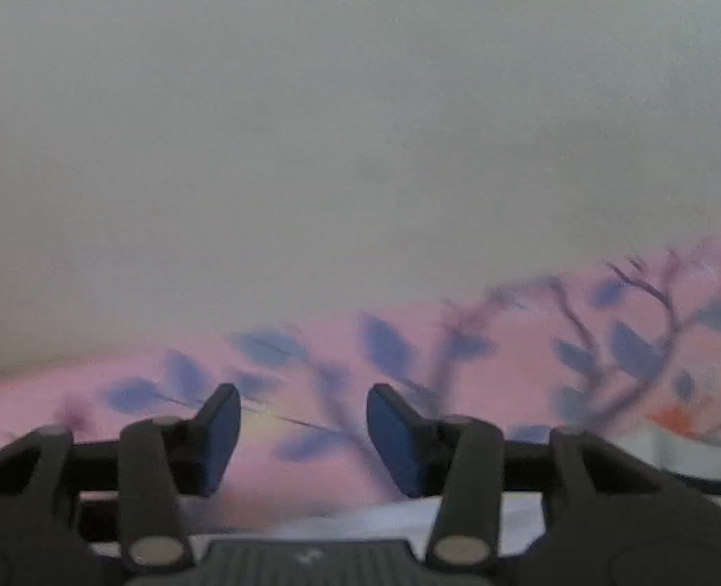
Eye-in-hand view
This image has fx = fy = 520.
Question: Is the spot at (x=233, y=474) at less than 5 inches from the camera? Reply YES or NO.
Answer: NO

Question: Is the spot at (x=392, y=15) more than 16 inches from where the picture was taken? Reply YES or NO.
Answer: NO

Question: Depth to the spot at (x=16, y=96), please. Measure in inches. Number only.
Answer: 7.0

Question: Can you measure the spot at (x=335, y=281) to the spot at (x=59, y=188)? Measure in inches. Number only.
Answer: 5.7

Question: Please tell me whether the spot at (x=335, y=281) or the spot at (x=59, y=188) is farther from the camera.
Answer: spot at (x=335, y=281)

Question: Camera-to-spot at (x=167, y=350) range? Measure in inches. Number only.
Answer: 11.1

Question: How far is the spot at (x=685, y=375) from me, looking through this camera? Measure in inches. Number only.
Answer: 9.0

